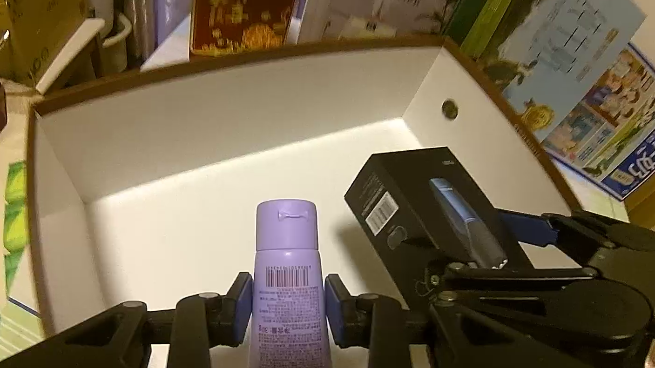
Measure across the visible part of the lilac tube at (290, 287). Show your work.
Real span ≈ 2.7 cm
Edge pixels: (253, 287), (322, 287)
Span in the image = 322 - 253 = 69 px
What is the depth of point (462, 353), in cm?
6.4
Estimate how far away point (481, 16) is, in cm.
25.5
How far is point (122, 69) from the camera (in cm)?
126.3
